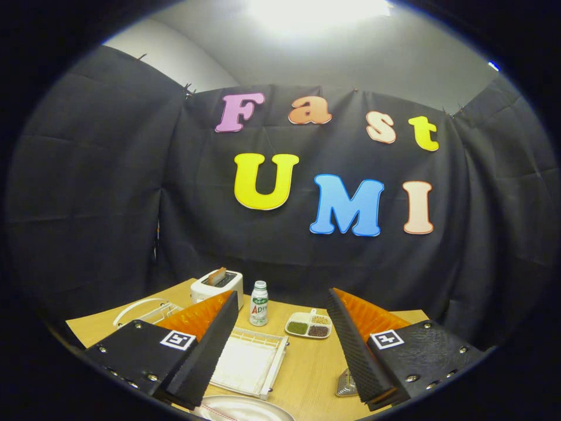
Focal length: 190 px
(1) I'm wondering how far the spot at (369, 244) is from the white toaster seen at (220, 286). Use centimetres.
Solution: approximately 66.2 centimetres
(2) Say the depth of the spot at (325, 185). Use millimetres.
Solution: approximately 850 millimetres
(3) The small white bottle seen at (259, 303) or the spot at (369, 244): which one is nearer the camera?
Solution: the small white bottle seen at (259, 303)
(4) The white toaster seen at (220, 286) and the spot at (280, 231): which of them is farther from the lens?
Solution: the spot at (280, 231)
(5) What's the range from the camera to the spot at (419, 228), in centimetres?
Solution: approximately 74.5 centimetres
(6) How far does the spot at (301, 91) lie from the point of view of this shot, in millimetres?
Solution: approximately 905 millimetres
